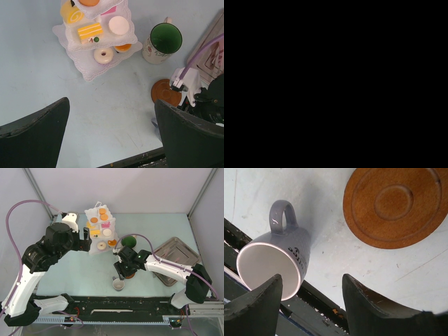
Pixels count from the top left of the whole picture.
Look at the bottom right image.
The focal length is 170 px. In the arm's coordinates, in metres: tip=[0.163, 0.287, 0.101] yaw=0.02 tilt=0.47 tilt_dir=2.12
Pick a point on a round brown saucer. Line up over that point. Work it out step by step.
Round brown saucer: at (397, 201)
Where the gripper would land: (329, 236)
Error right in the picture ≈ 0.074 m
Error up in the picture ≈ 0.050 m
Picture right, in the arm's axes = (cos(yaw), sin(yaw)) = (cos(0.02), sin(0.02)) = (1.000, 0.020)
Picture up, in the arm's axes = (-sin(yaw), cos(yaw)) = (-0.020, 1.000)
Move = error right × picture right + error up × picture up = 0.074 × (1.000, 0.020) + 0.050 × (-0.020, 1.000) = (0.073, 0.051) m
New position = tip + move = (0.163, 0.287) + (0.073, 0.051) = (0.236, 0.338) m
Length of the move = √(0.073² + 0.051²) = 0.089 m
Lined up before moving (within 0.02 m)? 0.089 ≥ 0.02, so no
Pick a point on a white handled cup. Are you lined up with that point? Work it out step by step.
White handled cup: at (272, 259)
Where the gripper would land: (329, 236)
Error right in the picture ≈ -0.053 m
Error up in the picture ≈ -0.008 m
Picture right, in the arm's axes = (cos(yaw), sin(yaw)) = (cos(0.02), sin(0.02)) = (1.000, 0.020)
Picture up, in the arm's axes = (-sin(yaw), cos(yaw)) = (-0.020, 1.000)
Move = error right × picture right + error up × picture up = -0.053 × (1.000, 0.020) + (-0.008) × (-0.020, 1.000) = (-0.053, -0.009) m
New position = tip + move = (0.163, 0.287) + (-0.053, -0.009) = (0.110, 0.278) m
Length of the move = √((-0.053)² + (-0.009)²) = 0.054 m
Lined up (within 0.02 m)? 0.054 ≥ 0.02, so no
